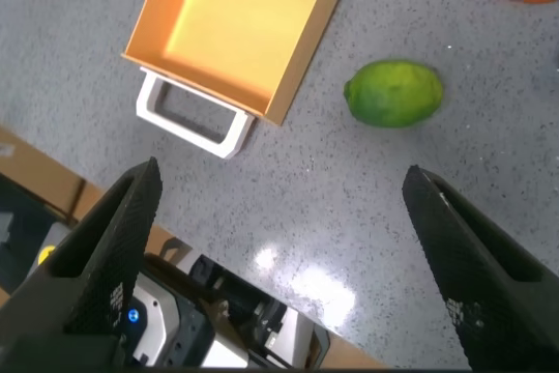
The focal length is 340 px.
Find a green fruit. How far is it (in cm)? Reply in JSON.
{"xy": [393, 91], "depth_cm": 29.2}
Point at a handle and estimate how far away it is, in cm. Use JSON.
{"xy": [225, 149], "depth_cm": 37.0}
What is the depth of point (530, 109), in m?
0.31
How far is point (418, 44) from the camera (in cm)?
34.1
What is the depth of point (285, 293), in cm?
37.4
